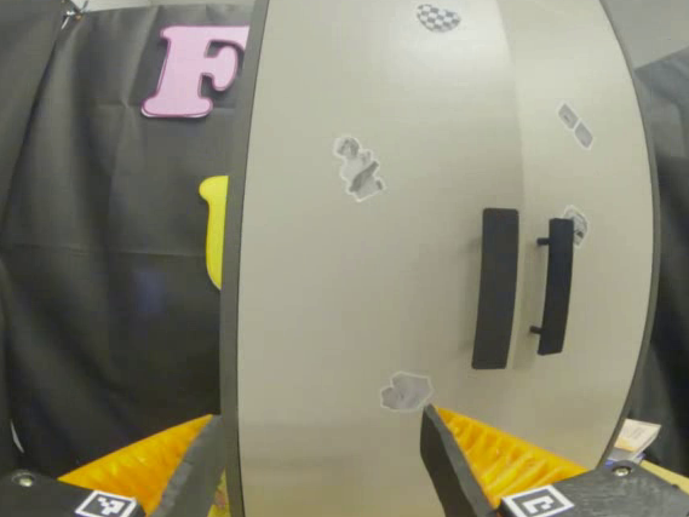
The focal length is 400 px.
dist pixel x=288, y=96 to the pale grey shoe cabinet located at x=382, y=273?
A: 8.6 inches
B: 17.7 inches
A

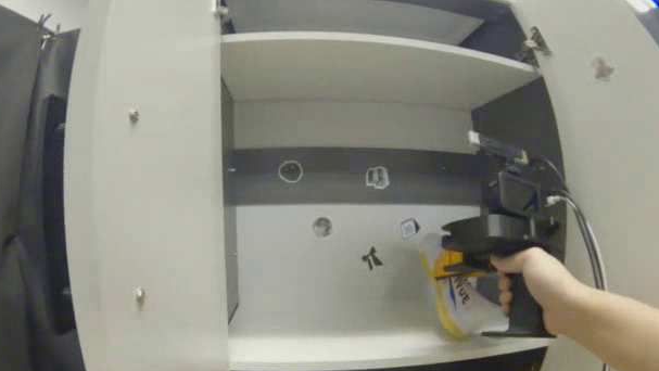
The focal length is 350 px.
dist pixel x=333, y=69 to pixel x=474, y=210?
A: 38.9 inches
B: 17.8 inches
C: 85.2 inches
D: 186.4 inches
B

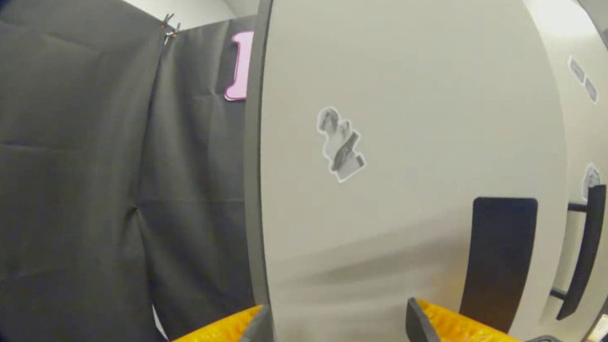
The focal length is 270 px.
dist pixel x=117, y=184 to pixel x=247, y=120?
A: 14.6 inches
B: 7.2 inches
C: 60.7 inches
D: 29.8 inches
D

